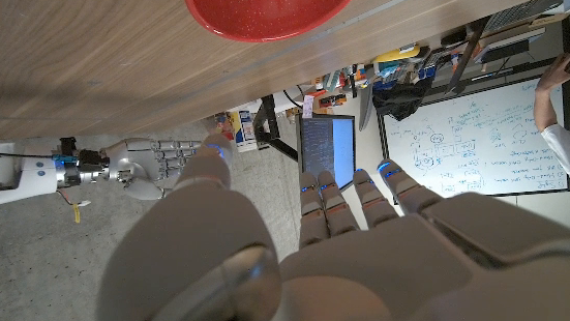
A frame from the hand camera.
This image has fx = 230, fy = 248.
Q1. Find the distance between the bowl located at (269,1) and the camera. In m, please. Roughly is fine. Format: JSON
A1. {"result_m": 0.28}

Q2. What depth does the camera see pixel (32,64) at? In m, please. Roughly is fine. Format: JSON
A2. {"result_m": 0.37}

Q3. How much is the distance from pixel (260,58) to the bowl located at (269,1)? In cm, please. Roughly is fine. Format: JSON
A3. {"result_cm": 23}

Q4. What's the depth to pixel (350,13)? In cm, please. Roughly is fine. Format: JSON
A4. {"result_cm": 39}

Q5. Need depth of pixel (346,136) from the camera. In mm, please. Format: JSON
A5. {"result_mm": 1184}

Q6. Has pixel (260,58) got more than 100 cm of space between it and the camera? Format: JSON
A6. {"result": false}

